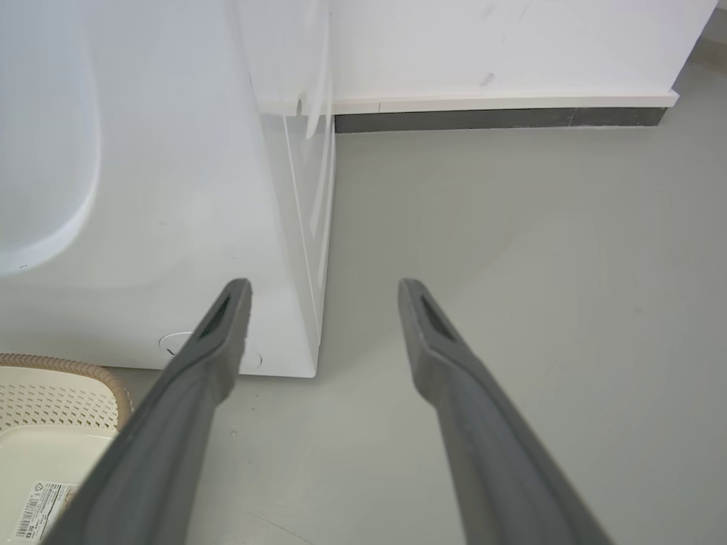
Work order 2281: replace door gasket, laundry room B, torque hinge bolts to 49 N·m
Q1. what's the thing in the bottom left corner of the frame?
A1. a basket

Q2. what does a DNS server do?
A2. It translates domain names into IP addresses.

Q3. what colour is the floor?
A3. The floor is grey.

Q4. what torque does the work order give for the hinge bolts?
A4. 49 N·m

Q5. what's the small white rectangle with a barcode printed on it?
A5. a sticker label

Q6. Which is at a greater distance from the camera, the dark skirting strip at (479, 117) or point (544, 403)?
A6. dark skirting strip at (479, 117)

